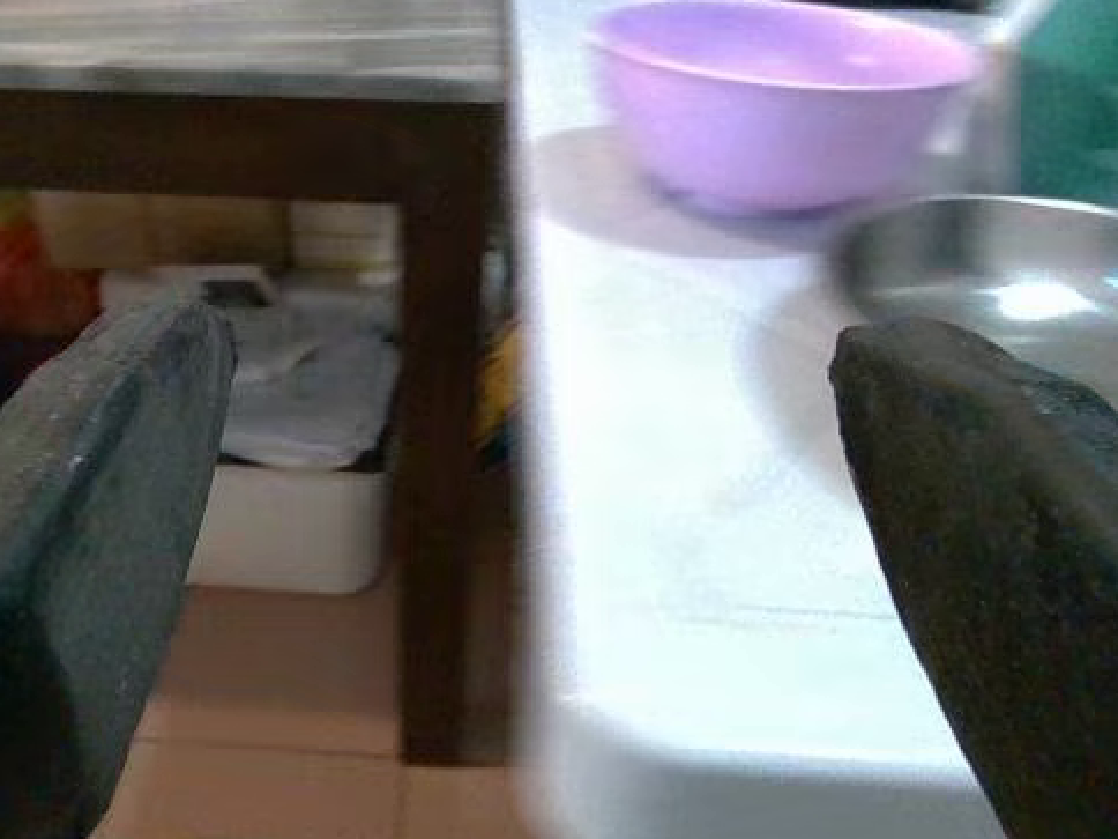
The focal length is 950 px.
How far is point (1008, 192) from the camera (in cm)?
38.1
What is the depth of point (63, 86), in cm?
54.3
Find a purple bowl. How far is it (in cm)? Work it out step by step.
Position in the image: (756, 107)
Edges: (606, 105), (945, 105)
Apparent size = 945 − 606 = 339 px
Real size ≈ 12.0 cm
Depth = focal length × real size ÷ apparent size = 950 × 12.0 ÷ 339 = 33.6 cm
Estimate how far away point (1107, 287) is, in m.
0.295
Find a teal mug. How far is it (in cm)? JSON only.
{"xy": [1093, 61], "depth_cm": 33.7}
